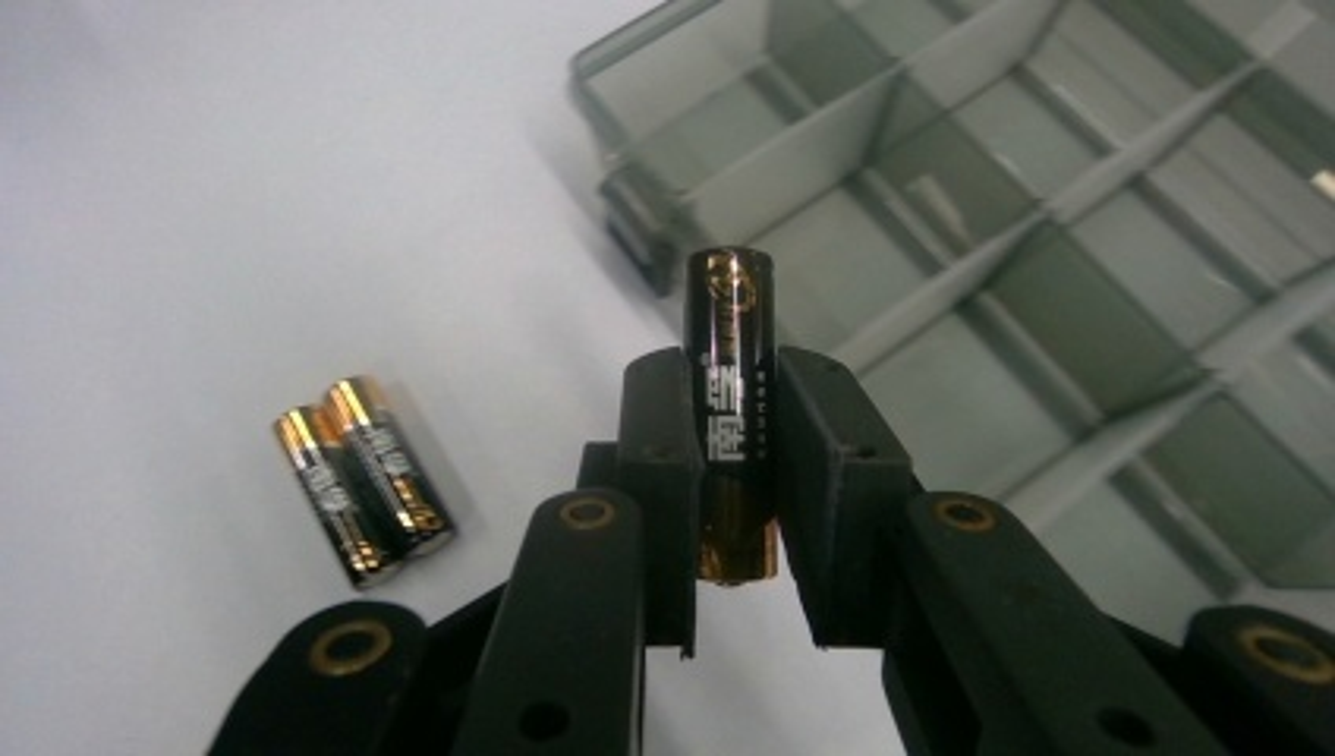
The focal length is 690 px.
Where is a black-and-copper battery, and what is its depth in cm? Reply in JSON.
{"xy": [728, 275], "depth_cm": 10.0}
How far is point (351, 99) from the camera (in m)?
0.22
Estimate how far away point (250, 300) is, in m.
0.20
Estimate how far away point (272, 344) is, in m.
0.20
